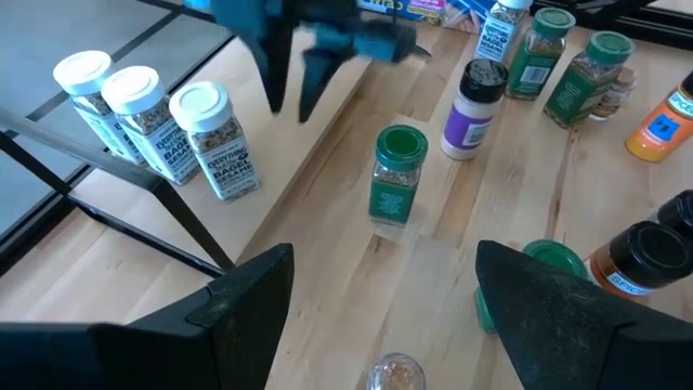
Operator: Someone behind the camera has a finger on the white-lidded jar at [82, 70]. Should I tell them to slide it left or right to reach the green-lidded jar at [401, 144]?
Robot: right
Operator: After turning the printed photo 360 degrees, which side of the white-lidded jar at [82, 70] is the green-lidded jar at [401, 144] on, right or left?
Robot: right
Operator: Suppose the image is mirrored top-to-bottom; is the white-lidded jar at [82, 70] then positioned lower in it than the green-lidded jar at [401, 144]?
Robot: yes
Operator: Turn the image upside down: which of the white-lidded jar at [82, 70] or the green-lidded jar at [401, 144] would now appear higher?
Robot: the green-lidded jar
